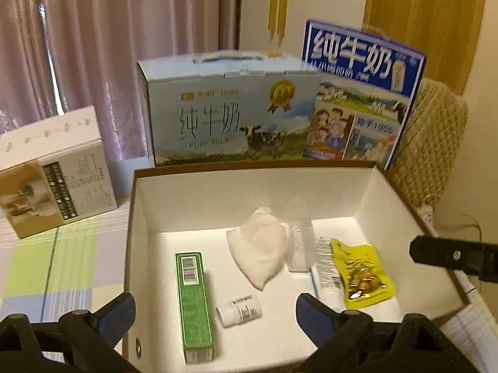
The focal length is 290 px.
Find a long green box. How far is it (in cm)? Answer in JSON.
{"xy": [195, 307], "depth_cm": 28.5}
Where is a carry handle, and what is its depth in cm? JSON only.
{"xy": [227, 57], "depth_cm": 40.9}
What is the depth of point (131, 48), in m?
1.058
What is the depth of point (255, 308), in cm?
32.2
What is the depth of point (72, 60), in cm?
98.3
